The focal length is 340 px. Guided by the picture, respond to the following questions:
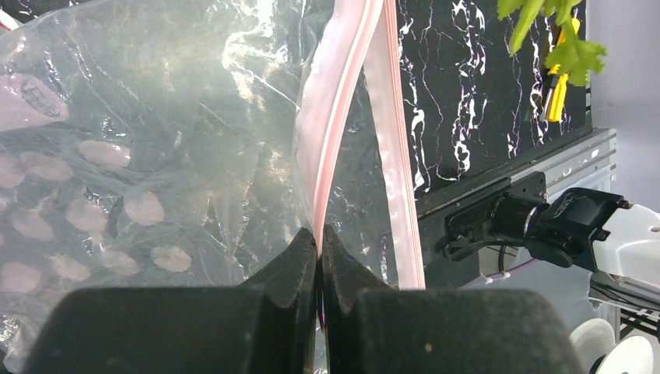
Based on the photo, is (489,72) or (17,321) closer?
(17,321)

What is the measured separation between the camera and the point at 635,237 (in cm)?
32.5

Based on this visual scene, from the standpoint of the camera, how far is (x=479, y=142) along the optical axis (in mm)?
454

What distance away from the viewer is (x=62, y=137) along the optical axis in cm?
26.2

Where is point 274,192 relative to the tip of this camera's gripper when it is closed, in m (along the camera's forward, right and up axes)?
(0.196, -0.048, 0.016)

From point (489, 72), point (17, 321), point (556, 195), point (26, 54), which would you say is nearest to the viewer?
point (26, 54)

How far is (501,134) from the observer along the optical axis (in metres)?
0.47

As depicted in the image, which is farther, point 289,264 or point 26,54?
point 26,54

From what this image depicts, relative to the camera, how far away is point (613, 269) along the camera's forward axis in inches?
13.39

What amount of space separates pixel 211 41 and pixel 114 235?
0.623 feet

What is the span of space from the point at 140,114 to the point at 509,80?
45.3 cm

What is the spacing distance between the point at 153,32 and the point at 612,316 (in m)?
0.93

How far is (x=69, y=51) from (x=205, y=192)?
0.15 m

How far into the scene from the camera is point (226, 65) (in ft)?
1.00

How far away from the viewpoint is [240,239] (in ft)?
1.11

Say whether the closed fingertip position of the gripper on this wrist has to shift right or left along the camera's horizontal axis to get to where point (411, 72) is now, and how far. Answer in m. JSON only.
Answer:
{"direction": "right", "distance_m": 0.103}

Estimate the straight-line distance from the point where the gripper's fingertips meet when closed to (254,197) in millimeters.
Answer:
200

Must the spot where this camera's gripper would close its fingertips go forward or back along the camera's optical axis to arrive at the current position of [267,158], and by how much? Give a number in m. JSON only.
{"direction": "forward", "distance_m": 0.186}

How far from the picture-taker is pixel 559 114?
0.49 metres

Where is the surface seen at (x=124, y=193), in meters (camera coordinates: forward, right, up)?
(0.288, -0.173, -0.003)

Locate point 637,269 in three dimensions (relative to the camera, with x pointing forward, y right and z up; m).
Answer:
(0.323, 0.304, -0.077)

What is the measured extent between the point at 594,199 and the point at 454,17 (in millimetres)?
263

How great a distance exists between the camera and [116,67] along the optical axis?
269 mm

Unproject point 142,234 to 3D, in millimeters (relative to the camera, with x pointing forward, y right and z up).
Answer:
(300, -164, -40)

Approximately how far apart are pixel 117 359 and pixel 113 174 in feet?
0.98

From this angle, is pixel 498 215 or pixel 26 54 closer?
pixel 26 54

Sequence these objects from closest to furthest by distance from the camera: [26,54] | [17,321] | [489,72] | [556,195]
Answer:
1. [26,54]
2. [17,321]
3. [489,72]
4. [556,195]
